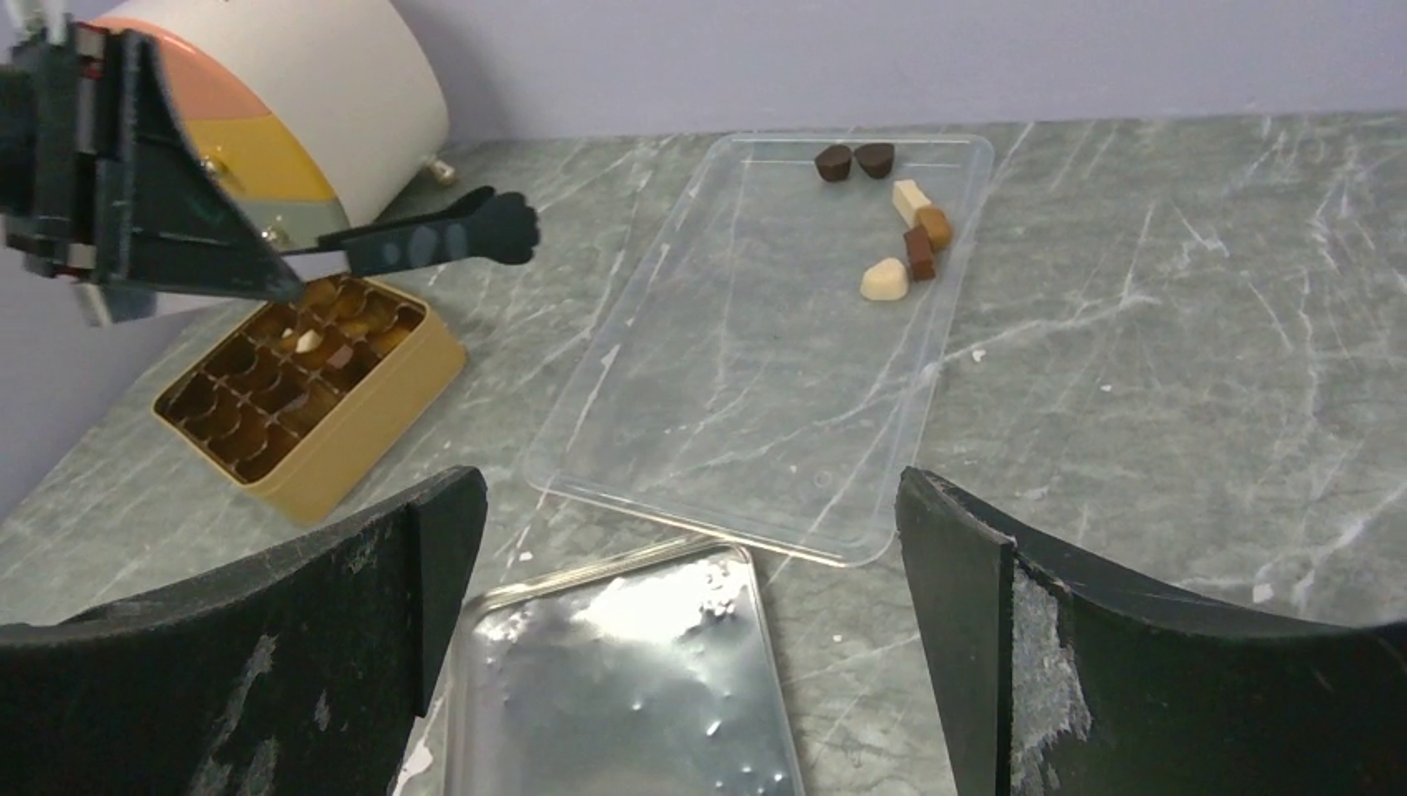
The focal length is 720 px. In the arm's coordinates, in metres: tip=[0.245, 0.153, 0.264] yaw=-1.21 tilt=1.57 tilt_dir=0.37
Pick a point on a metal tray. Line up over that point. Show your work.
Metal tray: at (618, 687)
Going straight down, the gripper lands at: (850, 769)
Error right in the image ≈ -0.121 m
Error up in the image ≈ 0.047 m
Image right, in the arm's axes = (cos(yaw), sin(yaw)) = (cos(-1.21), sin(-1.21)) = (0.353, -0.936)
Image up, in the arm's axes = (-sin(yaw), cos(yaw)) = (0.936, 0.353)
Move = error right × image right + error up × image up = -0.121 × (0.353, -0.936) + 0.047 × (0.936, 0.353) = (0.001, 0.130) m
New position = tip + move = (0.245, 0.153) + (0.001, 0.130) = (0.246, 0.283) m
Distance to move = √(0.001² + 0.130²) = 0.130 m
Lined up to begin with (within 0.02 m)? 0.130 ≥ 0.02, so no
